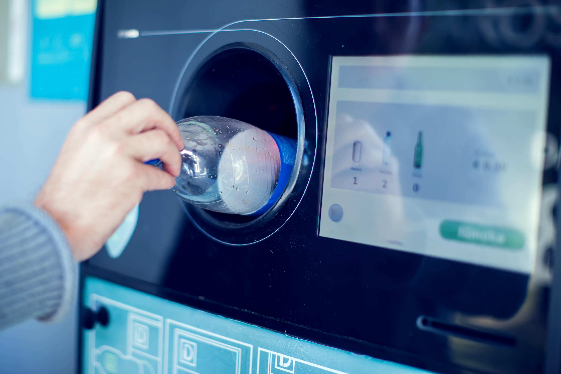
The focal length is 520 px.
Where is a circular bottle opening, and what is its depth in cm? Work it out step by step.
Pixel: (242, 102)
Endpoints: (236, 226), (242, 46)
Apparent span = sqrt((242 - 236)^2 + (226 - 46)^2) = 180 px
Real span ≈ 15.2 cm
Distance from the camera = focal length * real span / apparent span = 520 * 15.2 / 180 = 43.9 cm
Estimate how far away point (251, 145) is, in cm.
41.4
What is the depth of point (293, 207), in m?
0.368
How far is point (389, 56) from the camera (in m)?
0.324
